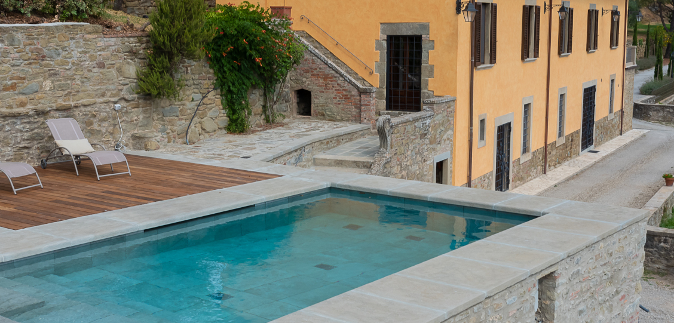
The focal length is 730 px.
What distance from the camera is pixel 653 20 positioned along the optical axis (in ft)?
211

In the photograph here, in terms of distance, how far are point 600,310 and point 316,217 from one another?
3089 millimetres

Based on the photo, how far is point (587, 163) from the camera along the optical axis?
20.8 m

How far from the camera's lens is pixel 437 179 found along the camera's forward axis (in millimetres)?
13863

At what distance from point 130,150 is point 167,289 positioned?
5.91 metres

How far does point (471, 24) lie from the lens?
1419 cm

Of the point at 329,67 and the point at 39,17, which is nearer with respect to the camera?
the point at 39,17

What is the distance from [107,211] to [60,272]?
1.57 m

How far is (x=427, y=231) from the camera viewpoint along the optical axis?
748 cm

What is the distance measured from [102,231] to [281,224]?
6.13 ft

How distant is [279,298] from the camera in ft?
18.5

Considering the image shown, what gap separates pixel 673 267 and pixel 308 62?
26.3 ft

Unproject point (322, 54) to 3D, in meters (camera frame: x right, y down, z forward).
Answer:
(-0.30, -2.27, 15.43)

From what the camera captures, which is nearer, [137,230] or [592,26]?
[137,230]

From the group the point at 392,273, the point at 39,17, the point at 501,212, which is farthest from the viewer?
the point at 39,17

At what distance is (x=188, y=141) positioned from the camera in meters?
12.3

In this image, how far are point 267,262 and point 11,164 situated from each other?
12.9ft

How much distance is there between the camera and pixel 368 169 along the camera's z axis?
11.5 metres

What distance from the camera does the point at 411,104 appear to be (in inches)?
590

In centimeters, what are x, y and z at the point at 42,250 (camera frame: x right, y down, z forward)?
(-250, 76, 619)

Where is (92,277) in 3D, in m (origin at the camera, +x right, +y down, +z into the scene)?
(-2.00, 0.95, 5.94)

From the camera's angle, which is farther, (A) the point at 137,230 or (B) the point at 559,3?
(B) the point at 559,3

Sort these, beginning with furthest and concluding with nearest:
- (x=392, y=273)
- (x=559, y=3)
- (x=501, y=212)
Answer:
(x=559, y=3) > (x=501, y=212) > (x=392, y=273)
